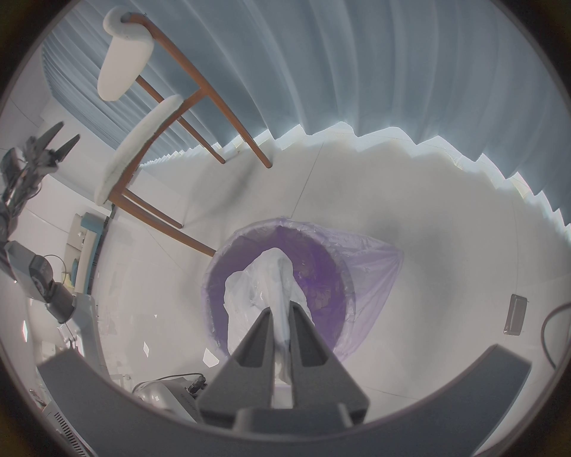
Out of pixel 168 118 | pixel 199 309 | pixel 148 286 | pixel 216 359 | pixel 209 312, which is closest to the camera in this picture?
pixel 209 312

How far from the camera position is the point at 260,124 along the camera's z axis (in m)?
0.689

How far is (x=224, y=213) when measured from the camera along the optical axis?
641 mm

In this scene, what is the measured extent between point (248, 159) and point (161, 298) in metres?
0.840

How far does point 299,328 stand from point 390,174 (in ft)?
1.781

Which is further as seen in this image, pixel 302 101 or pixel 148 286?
pixel 148 286

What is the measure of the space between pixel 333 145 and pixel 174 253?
2.985 ft

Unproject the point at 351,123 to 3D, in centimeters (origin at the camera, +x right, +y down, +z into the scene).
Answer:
(25.6, -40.0, 48.9)

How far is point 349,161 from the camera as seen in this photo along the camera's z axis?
502 mm

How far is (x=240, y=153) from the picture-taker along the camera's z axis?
30.52 inches

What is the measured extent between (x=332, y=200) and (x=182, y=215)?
0.802 metres

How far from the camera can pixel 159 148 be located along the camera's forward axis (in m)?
1.223

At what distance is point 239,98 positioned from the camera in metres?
0.555

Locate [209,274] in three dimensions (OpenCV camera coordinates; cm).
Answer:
(-12.6, 7.7, 23.7)

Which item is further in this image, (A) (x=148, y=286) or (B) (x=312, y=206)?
(A) (x=148, y=286)

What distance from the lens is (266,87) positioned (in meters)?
0.460

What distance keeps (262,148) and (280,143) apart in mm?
103

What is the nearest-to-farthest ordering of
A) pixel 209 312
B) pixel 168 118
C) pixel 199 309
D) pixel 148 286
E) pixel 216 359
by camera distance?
pixel 209 312
pixel 168 118
pixel 216 359
pixel 199 309
pixel 148 286

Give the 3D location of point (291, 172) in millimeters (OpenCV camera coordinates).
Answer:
(26, -222, 584)

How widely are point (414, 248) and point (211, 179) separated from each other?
93.7 centimetres

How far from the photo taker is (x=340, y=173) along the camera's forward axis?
499 mm

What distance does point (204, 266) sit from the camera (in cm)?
57.6

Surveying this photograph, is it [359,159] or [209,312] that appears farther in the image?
[359,159]
